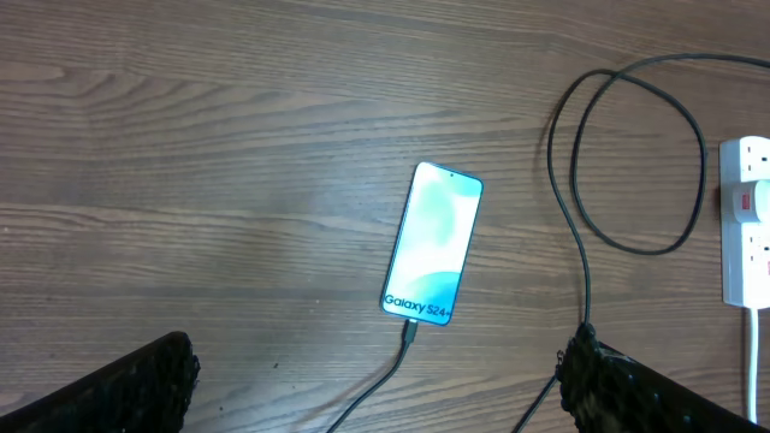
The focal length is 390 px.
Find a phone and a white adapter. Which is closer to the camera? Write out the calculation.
Phone: at (445, 194), depth ~ 40.5 cm
White adapter: at (744, 152), depth ~ 46.6 cm
Comparison: 40.5 < 46.6
Answer: phone
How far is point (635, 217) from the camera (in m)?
0.462
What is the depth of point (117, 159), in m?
0.352
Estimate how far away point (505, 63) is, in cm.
43.4
